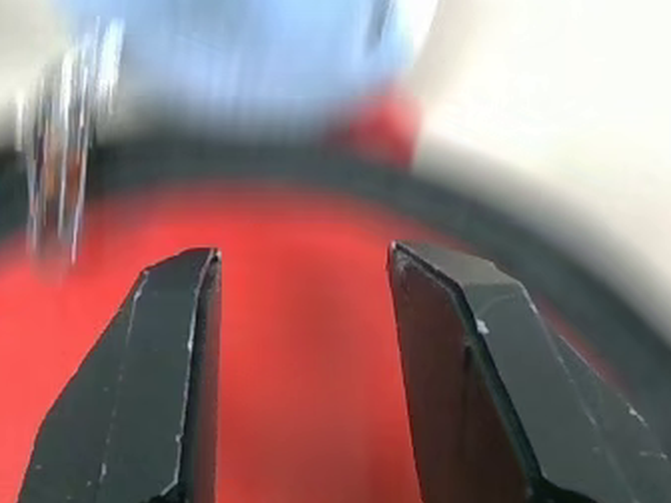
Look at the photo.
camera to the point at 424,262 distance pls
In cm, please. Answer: 8.9 cm.
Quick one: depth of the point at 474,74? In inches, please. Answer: 6.9 in.
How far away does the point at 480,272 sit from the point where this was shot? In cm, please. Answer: 8.5 cm.
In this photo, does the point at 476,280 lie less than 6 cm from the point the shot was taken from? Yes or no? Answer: No.
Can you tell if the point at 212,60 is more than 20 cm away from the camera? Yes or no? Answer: No.
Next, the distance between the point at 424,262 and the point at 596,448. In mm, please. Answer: 28 mm.
